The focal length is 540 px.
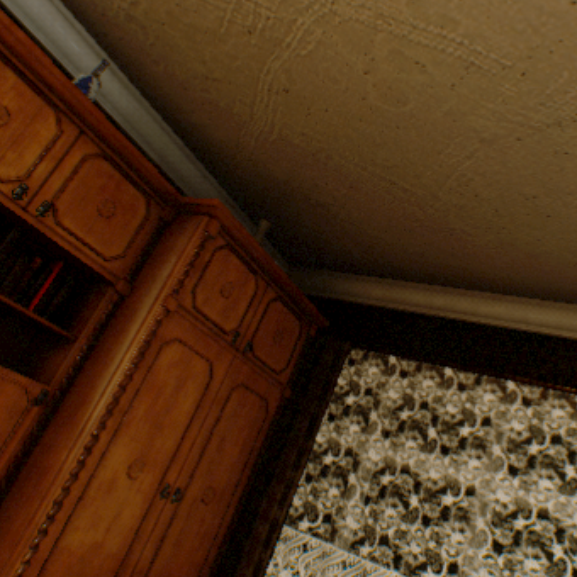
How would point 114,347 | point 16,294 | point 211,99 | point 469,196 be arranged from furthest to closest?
point 211,99 → point 469,196 → point 114,347 → point 16,294

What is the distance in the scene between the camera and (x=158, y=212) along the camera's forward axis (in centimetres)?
306

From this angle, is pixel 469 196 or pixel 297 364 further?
pixel 297 364

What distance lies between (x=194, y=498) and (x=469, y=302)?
7.62 ft

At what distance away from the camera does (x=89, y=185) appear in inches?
106

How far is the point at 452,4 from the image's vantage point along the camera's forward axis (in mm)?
1988

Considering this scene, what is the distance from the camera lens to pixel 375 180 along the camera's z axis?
10.7 feet

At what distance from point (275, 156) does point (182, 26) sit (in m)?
1.00

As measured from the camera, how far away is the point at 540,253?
10.6 ft

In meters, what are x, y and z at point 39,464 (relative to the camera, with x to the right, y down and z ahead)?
(-1.09, 0.77, 2.65)

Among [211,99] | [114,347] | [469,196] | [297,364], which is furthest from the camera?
[297,364]

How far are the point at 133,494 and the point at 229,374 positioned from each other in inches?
31.3

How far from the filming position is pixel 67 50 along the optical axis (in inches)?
124

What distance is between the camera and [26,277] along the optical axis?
2653 mm

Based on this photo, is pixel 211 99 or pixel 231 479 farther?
pixel 231 479

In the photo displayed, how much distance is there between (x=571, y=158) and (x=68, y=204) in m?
2.39

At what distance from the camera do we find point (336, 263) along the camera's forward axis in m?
4.60

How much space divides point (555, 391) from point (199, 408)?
7.57 feet

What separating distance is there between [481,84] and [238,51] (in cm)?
125

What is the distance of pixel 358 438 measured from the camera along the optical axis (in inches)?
163

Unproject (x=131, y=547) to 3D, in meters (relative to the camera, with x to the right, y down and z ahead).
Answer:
(-0.75, 1.25, 2.91)

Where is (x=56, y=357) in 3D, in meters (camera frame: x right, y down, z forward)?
(-1.11, 0.32, 2.85)
